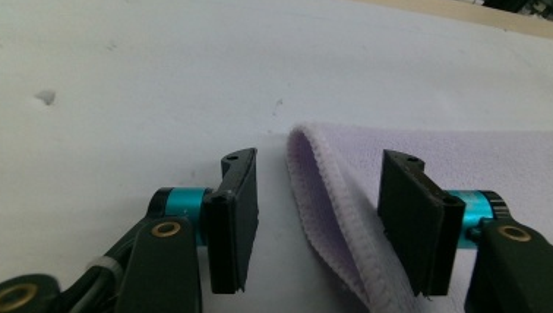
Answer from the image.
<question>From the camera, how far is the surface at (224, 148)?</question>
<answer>11.9 cm</answer>
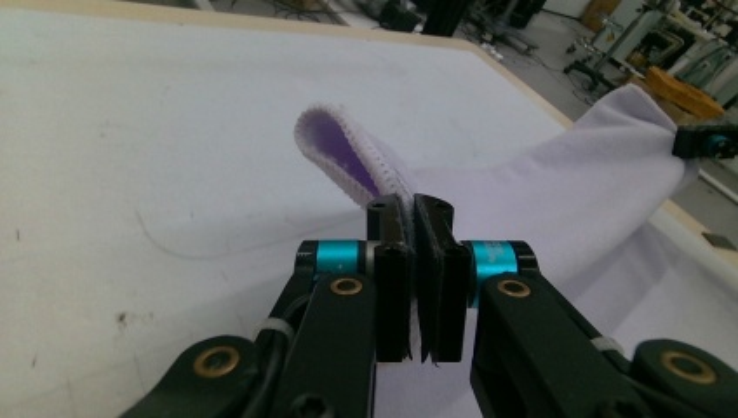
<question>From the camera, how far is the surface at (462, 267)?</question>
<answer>7.7 cm</answer>
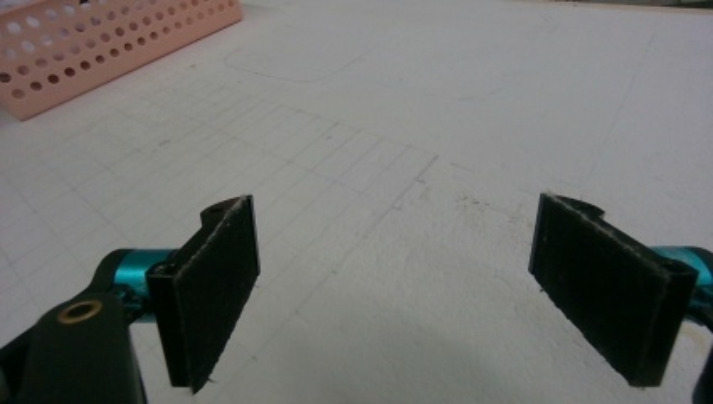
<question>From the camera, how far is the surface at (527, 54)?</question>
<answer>29.0 cm</answer>
